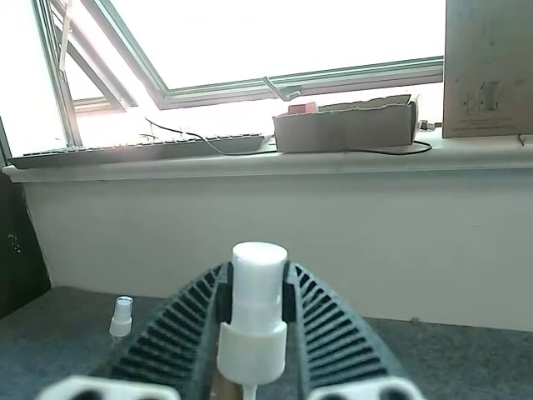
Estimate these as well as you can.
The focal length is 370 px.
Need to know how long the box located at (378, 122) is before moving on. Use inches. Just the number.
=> 7.1
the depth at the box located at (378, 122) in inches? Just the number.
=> 17.6
